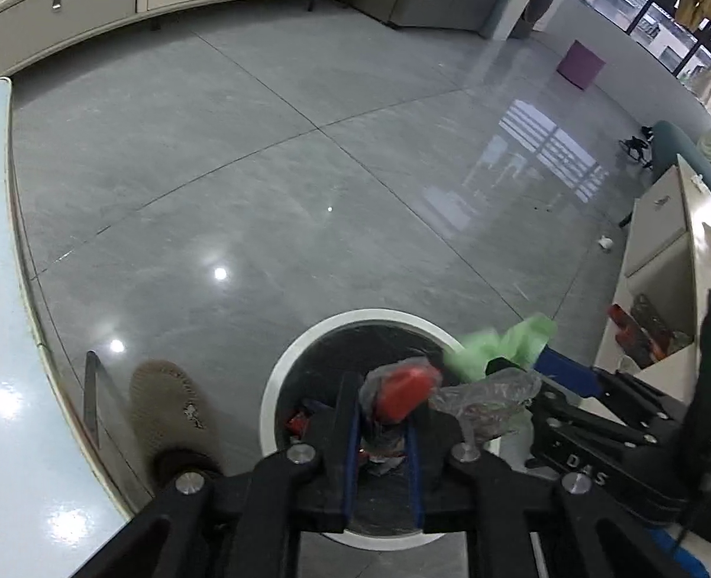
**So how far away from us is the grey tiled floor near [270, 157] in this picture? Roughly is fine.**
around 84cm

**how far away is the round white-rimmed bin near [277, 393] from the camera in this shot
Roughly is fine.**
around 32cm

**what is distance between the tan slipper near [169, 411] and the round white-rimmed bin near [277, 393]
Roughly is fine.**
around 24cm

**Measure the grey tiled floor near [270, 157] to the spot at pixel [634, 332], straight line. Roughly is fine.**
around 98cm

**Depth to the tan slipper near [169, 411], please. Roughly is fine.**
around 44cm

